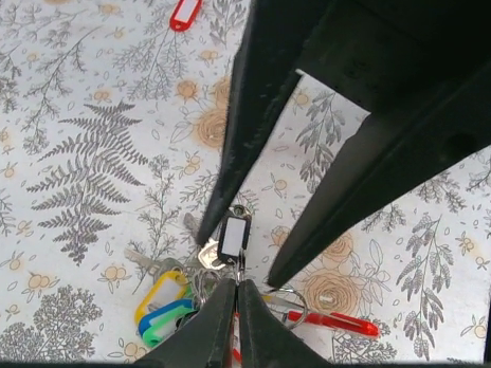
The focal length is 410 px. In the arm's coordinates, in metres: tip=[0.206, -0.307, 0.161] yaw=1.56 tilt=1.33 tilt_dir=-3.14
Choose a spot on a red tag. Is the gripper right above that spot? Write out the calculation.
Red tag: at (189, 5)
Where the gripper would land: (251, 355)
Offset right in the image ≈ -0.058 m
Offset up in the image ≈ 0.342 m
Image right, in the arm's axes = (cos(yaw), sin(yaw)) = (cos(1.56), sin(1.56)) = (0.011, 1.000)
Image up, in the arm's axes = (-sin(yaw), cos(yaw)) = (-1.000, 0.011)
Move = offset right × image right + offset up × image up = -0.058 × (0.011, 1.000) + 0.342 × (-1.000, 0.011) = (-0.343, -0.054) m
Target = tip + move = (0.206, -0.307) + (-0.343, -0.054) = (-0.137, -0.361) m
Distance to move = √((-0.343)² + (-0.054)²) = 0.347 m
Lined up (within 0.02 m)? 0.347 ≥ 0.02, so no
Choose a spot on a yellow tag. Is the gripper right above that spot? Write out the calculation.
Yellow tag: at (170, 287)
Where the gripper would land: (251, 355)
Offset right in the image ≈ -0.059 m
Offset up in the image ≈ 0.049 m
Image right, in the arm's axes = (cos(yaw), sin(yaw)) = (cos(1.56), sin(1.56)) = (0.011, 1.000)
Image up, in the arm's axes = (-sin(yaw), cos(yaw)) = (-1.000, 0.011)
Move = offset right × image right + offset up × image up = -0.059 × (0.011, 1.000) + 0.049 × (-1.000, 0.011) = (-0.050, -0.058) m
Target = tip + move = (0.206, -0.307) + (-0.050, -0.058) = (0.156, -0.365) m
Distance to move = √((-0.050)² + (-0.058)²) = 0.077 m
Lined up (within 0.02 m)? 0.077 ≥ 0.02, so no
